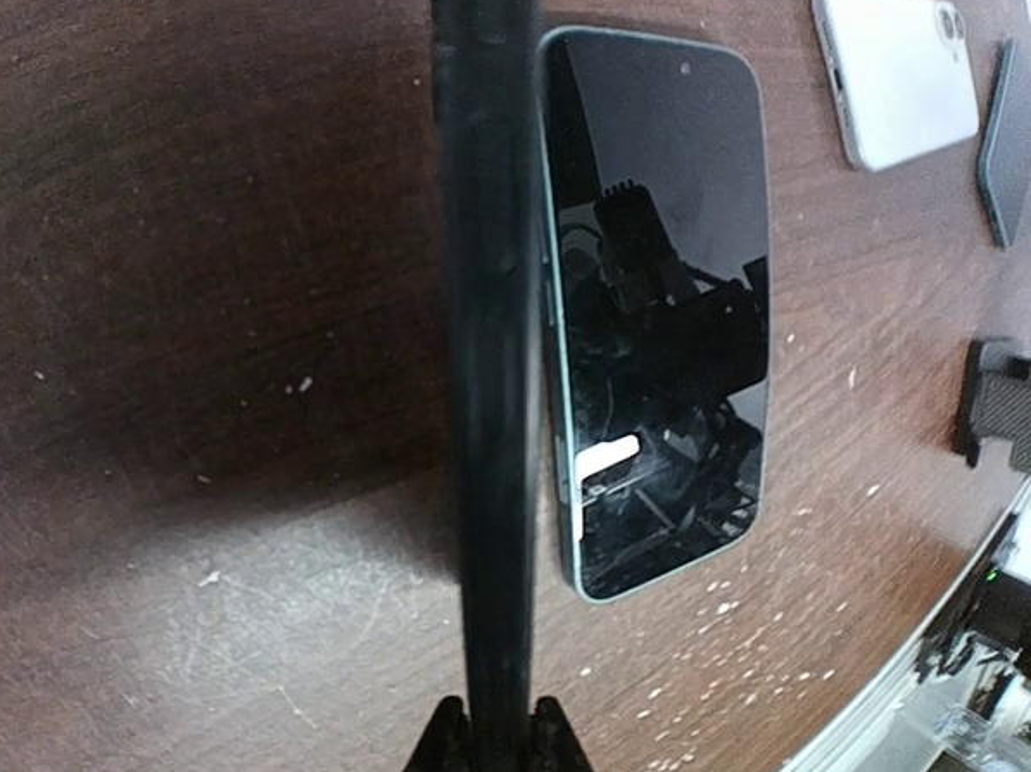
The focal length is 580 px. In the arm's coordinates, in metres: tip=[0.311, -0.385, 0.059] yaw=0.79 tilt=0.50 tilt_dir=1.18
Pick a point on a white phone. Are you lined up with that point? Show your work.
White phone: pixel (895, 45)
Spot straight below the gripper: (409, 596)
Offset right in the picture ≈ 0.192 m
Offset up in the picture ≈ 0.181 m
Picture right, in the arm's axes = (cos(yaw), sin(yaw)) = (cos(0.79), sin(0.79)) = (0.704, 0.710)
Picture up, in the arm's axes = (-sin(yaw), cos(yaw)) = (-0.710, 0.704)
Move = offset right × picture right + offset up × picture up = 0.192 × (0.704, 0.710) + 0.181 × (-0.710, 0.704) = (0.007, 0.264) m
New position = tip + move = (0.311, -0.385) + (0.007, 0.264) = (0.318, -0.121) m
Length of the move = √(0.007² + 0.264²) = 0.264 m
Lined up (within 0.02 m)? 0.264 ≥ 0.02, so no
